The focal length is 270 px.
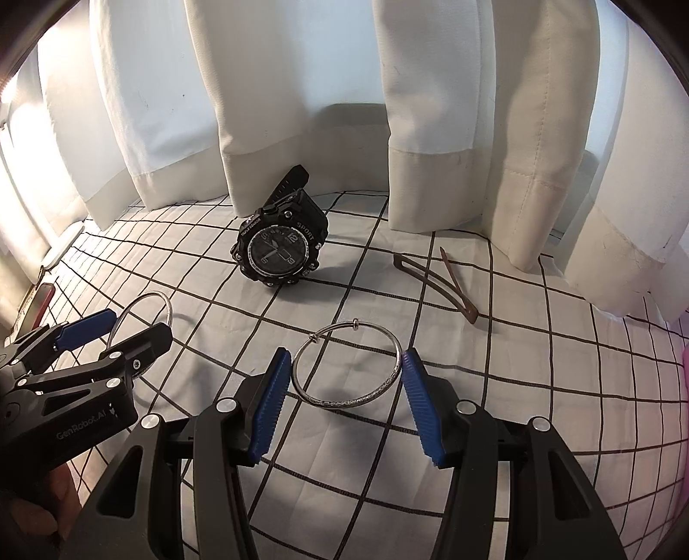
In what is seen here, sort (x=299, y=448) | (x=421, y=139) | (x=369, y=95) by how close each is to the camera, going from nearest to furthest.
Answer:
(x=299, y=448) < (x=421, y=139) < (x=369, y=95)

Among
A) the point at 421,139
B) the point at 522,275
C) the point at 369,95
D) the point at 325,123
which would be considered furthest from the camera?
the point at 325,123

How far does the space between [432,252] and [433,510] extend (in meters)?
0.167

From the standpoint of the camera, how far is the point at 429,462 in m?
0.101

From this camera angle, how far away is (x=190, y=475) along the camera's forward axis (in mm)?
100

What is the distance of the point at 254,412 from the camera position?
0.227ft

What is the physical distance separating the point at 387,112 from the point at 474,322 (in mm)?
148

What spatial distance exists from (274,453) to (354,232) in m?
0.168

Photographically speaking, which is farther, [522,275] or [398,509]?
[522,275]

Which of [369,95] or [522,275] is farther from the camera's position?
[369,95]

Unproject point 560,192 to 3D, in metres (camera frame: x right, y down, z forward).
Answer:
(0.139, -0.059, 0.123)

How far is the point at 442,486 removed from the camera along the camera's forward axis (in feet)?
0.299

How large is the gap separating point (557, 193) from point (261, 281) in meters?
0.207

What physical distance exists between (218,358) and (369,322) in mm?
98

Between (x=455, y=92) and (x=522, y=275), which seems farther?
(x=522, y=275)

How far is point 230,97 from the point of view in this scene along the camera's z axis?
0.158 m

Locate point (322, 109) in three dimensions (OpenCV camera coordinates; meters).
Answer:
(-0.021, -0.157, 0.208)

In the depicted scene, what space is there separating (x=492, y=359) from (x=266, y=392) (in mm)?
123

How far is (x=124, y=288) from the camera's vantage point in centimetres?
20.9

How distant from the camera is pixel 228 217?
0.839 feet

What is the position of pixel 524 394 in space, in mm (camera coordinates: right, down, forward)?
(102, 63, 114)

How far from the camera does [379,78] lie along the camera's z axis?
0.176 metres

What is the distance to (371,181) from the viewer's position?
25.1 cm
